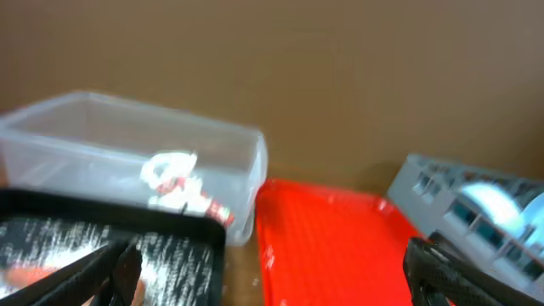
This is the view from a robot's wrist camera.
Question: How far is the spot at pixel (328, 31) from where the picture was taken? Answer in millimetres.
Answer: 548 mm

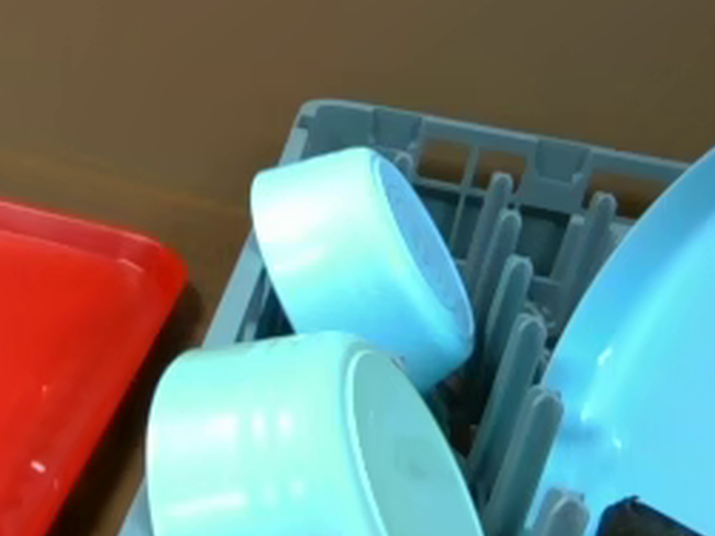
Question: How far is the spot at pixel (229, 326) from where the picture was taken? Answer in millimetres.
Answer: 307 mm

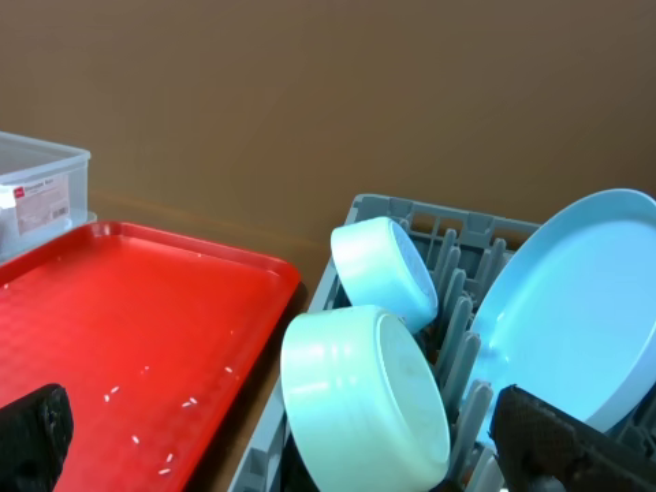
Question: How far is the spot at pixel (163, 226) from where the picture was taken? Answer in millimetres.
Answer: 625 mm

